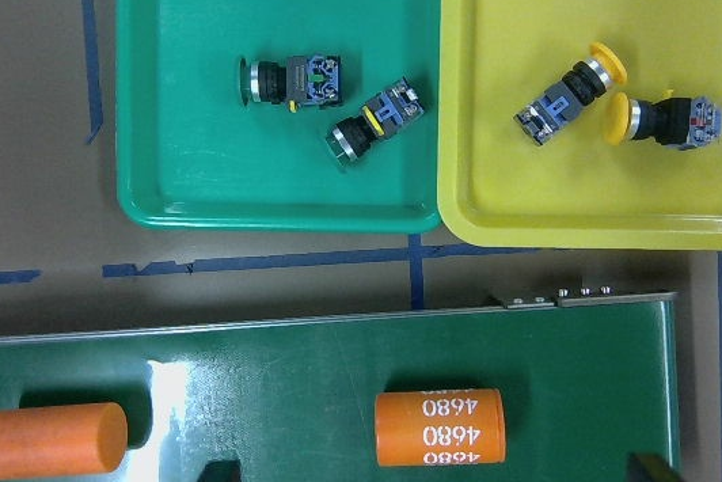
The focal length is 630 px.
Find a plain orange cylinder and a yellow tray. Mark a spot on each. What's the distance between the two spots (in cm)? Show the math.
Plain orange cylinder: pixel (52, 440), depth ≈ 41.5 cm
Yellow tray: pixel (700, 2), depth ≈ 47.3 cm
Offset in the image plane ≈ 55.3 cm
Depth offset = 47.3 - 41.5 = 5.8 cm
Total distance = √(offset in the image plane² + depth offset²) = √(55.3² + 5.8²) = 55.6 cm
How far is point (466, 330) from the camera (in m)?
0.427
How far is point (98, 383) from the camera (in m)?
0.438
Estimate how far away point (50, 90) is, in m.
0.497
